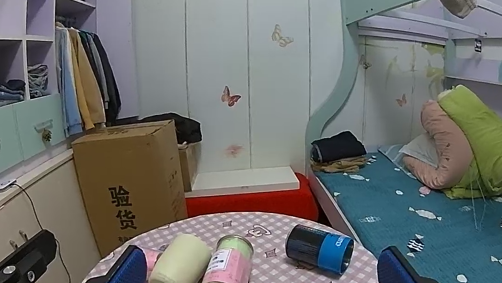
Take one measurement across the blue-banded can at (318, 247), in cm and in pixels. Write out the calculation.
True span ~ 7.1 cm
Edges: (313, 269), (323, 230)
Apparent span = sqrt((323 - 313)**2 + (269 - 230)**2) = 40 px
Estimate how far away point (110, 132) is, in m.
1.250
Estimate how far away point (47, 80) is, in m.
1.100
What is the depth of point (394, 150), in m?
1.867
